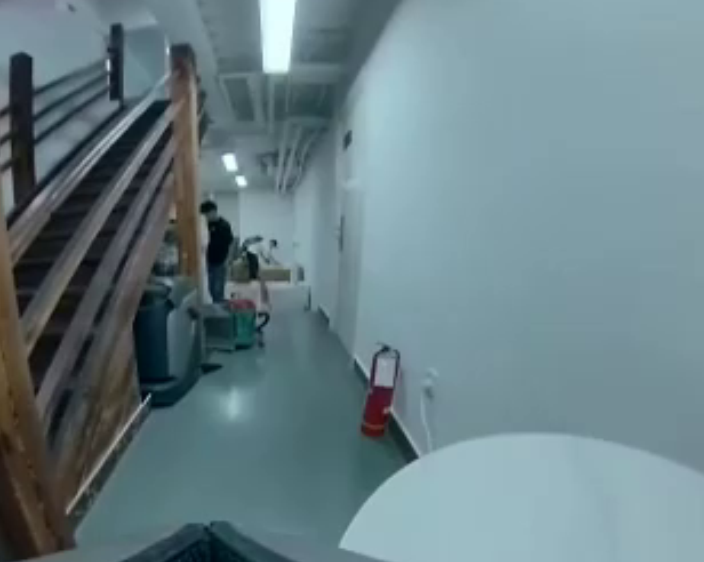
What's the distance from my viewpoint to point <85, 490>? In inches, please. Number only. 33.8
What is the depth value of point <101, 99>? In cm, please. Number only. 353.1
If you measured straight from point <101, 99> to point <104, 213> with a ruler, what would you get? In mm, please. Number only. 3972
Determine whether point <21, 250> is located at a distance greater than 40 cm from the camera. yep
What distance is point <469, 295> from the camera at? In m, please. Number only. 1.280
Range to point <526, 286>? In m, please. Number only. 0.992
